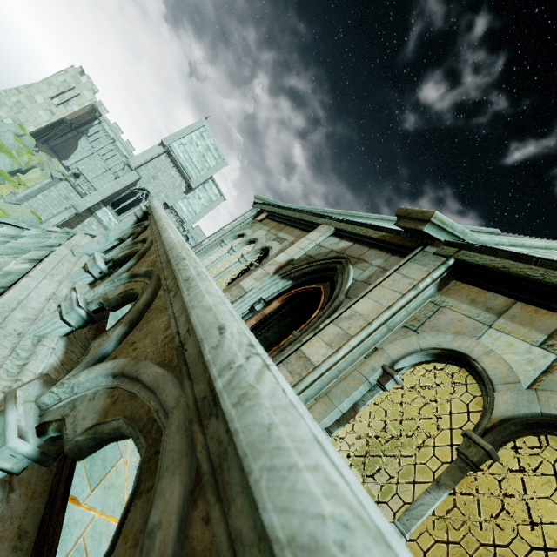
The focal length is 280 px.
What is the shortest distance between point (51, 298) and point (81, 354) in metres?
0.63

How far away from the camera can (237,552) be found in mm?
360

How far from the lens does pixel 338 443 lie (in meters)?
2.86

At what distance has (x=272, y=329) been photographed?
1125 centimetres

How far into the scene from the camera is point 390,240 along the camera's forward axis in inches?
181

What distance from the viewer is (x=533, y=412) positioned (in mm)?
2213

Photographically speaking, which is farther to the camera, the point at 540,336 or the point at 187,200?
the point at 187,200

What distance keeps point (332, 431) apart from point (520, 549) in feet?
43.1

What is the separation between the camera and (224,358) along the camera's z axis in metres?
0.50

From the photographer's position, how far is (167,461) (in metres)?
0.51

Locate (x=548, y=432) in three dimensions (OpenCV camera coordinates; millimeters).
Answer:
(2075, 1180, 2139)

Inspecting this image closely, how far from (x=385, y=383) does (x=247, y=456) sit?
3041 millimetres

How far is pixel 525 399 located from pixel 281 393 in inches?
114

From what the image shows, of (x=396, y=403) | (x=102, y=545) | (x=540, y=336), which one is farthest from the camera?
(x=396, y=403)

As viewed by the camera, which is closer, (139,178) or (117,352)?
(117,352)

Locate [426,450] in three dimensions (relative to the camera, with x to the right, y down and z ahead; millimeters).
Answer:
(6857, 7990, 12945)

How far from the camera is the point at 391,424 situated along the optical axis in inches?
580

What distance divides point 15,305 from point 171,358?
1928mm

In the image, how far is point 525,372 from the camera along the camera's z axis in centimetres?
246

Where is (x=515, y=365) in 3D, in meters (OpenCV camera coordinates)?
(2.16, 0.80, 2.53)

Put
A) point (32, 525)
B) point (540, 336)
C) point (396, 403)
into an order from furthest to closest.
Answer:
point (396, 403)
point (540, 336)
point (32, 525)

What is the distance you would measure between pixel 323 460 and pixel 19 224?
586 cm
